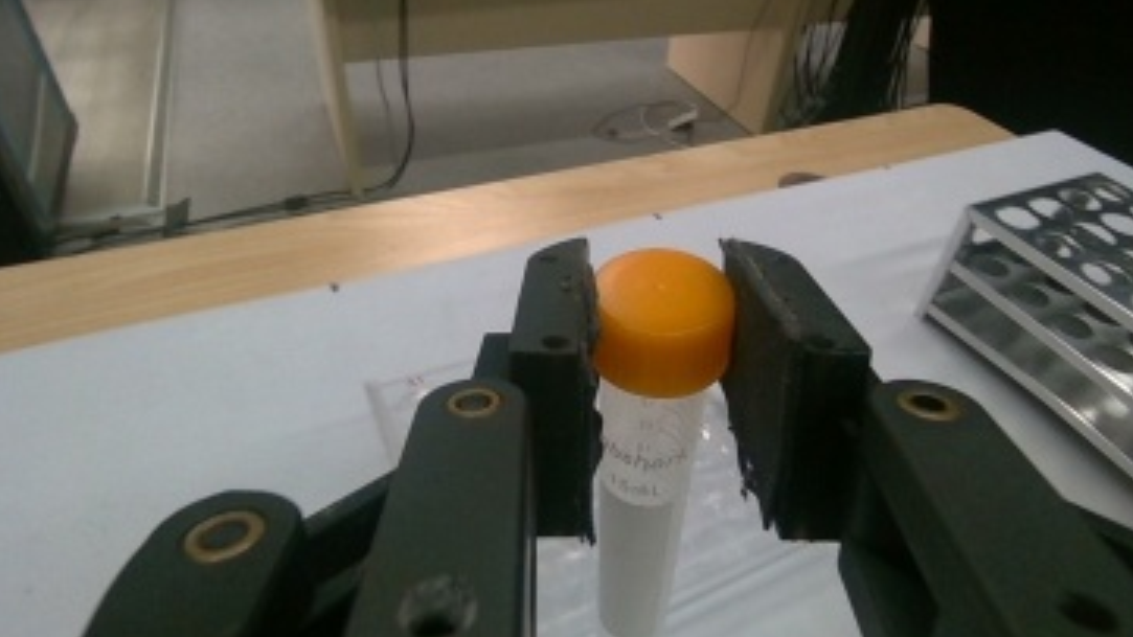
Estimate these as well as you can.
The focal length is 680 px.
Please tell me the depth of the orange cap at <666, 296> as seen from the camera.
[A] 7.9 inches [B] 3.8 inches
B
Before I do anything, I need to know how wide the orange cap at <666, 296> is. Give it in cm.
1.9 centimetres
